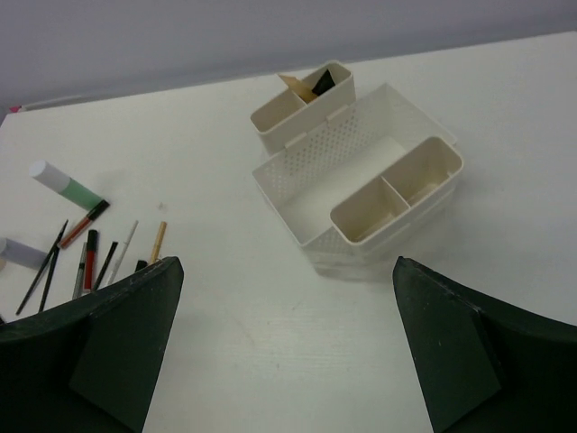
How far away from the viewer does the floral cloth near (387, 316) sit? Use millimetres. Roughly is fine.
I don't see any floral cloth in this image.
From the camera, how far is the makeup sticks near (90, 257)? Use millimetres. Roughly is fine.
Approx. 544 millimeters.
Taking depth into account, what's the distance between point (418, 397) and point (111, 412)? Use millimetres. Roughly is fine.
Approx. 349 millimeters.
